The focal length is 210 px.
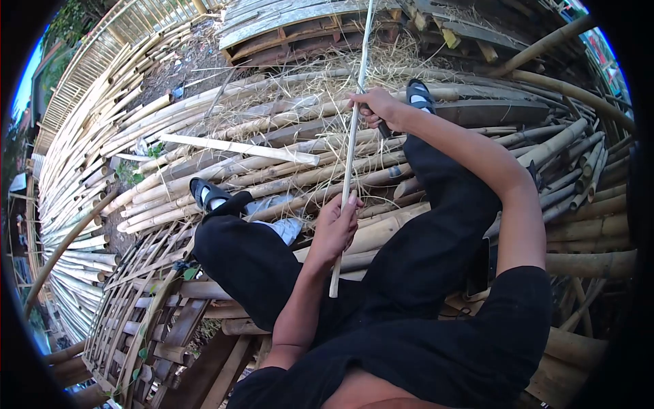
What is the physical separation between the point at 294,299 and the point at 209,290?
0.350 meters

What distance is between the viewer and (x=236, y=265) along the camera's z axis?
33.1 centimetres

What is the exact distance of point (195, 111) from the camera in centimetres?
101.3

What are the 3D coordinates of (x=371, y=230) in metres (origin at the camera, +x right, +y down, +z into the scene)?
(0.128, 0.091, 0.543)

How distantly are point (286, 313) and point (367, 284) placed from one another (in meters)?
0.188

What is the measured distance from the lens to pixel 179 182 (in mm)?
752

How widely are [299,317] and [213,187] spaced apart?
22.93 inches

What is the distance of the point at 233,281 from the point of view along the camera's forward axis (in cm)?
33.1

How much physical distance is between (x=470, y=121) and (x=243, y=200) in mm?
969

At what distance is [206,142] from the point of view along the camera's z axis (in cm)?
82.6

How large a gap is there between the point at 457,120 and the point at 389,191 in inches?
17.95

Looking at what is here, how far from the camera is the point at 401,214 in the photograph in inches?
22.67

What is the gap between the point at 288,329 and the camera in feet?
1.064

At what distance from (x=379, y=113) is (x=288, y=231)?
1.716 ft

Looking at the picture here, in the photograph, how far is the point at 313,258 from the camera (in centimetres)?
32.0

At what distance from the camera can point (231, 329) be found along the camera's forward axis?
0.560 metres

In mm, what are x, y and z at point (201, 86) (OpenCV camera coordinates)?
(-892, -808, 1193)

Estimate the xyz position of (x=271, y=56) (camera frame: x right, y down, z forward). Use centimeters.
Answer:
(-30.6, -82.0, 100.7)
